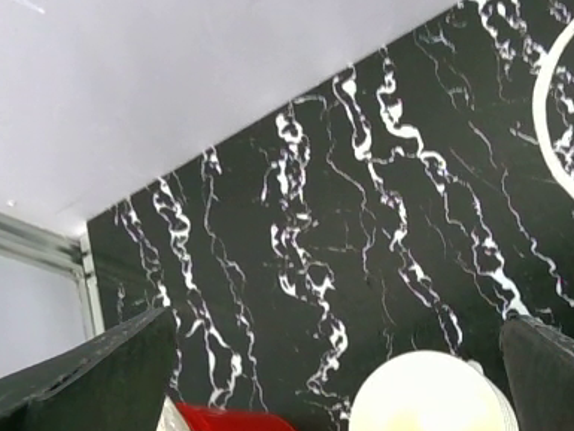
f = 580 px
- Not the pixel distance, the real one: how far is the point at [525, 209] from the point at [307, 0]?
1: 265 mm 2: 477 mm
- 1
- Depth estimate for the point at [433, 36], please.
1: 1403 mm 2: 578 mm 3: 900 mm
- 2
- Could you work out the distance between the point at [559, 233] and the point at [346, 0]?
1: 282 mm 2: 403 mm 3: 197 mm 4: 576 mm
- 1
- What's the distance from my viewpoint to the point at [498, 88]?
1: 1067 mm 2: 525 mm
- 2
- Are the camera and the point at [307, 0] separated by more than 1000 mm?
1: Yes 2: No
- 2
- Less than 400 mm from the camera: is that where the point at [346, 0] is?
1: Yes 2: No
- 2
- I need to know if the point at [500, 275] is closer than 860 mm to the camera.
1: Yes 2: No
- 1
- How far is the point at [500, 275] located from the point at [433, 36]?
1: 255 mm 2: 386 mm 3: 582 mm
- 1
